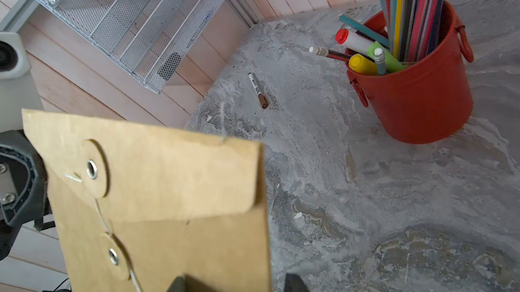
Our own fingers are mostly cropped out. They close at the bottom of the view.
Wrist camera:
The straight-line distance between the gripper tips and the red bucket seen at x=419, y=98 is 26cm.
